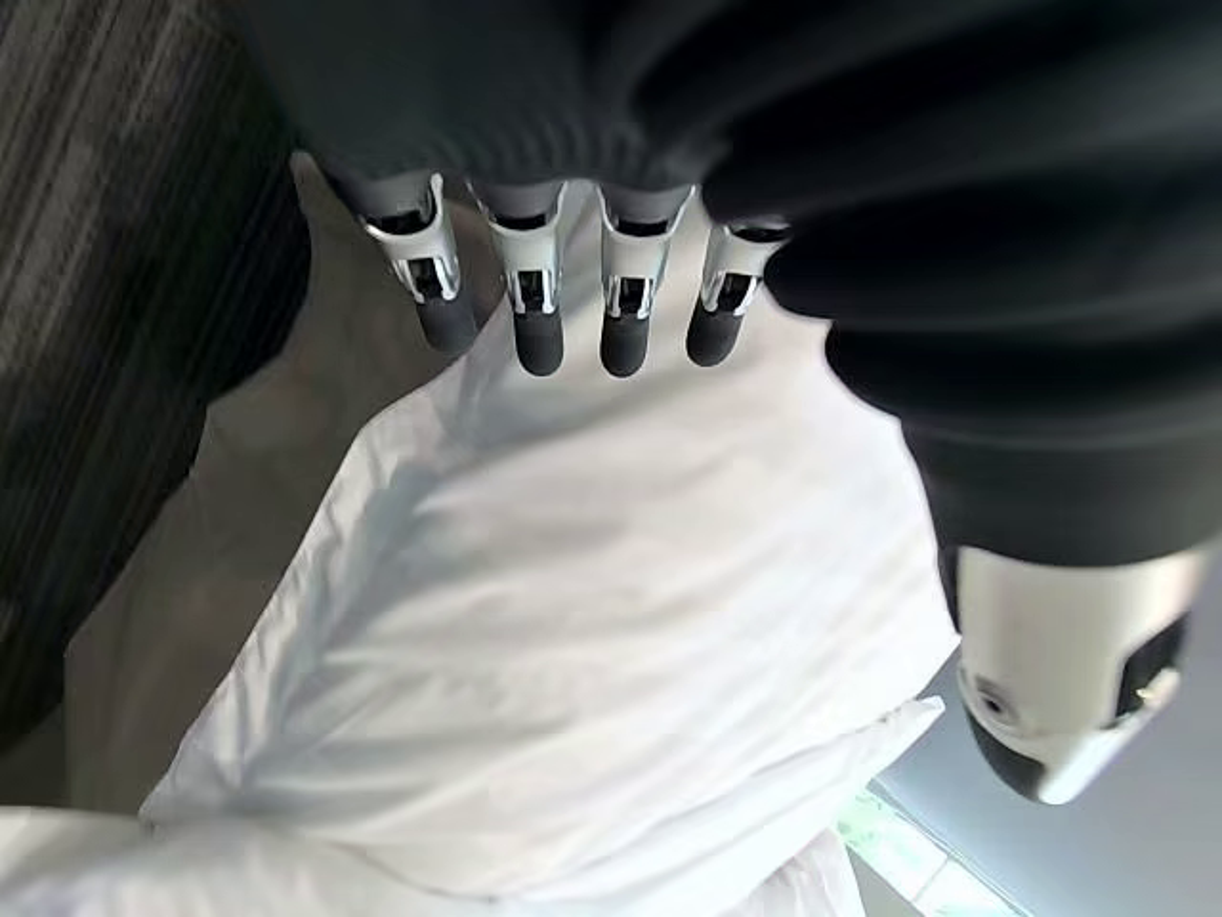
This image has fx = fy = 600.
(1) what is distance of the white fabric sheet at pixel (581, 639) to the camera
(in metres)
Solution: 0.297
